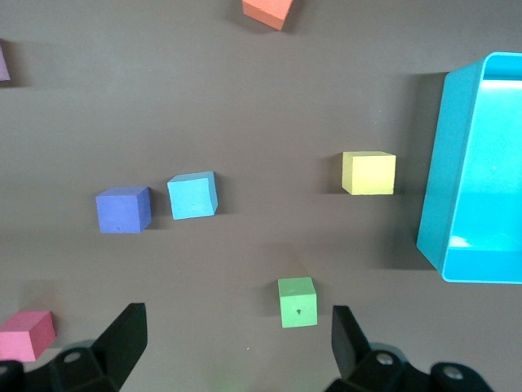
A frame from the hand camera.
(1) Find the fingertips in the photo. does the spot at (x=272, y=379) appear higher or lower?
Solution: In the photo, the spot at (x=272, y=379) appears lower than the fingertips.
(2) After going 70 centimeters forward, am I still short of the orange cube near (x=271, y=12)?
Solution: no
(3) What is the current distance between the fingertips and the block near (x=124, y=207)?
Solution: Looks like 37.5 centimeters.
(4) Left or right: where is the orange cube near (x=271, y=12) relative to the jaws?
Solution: For the orange cube near (x=271, y=12), it's right.
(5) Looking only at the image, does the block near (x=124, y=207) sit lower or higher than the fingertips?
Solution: The block near (x=124, y=207) is higher in the image.
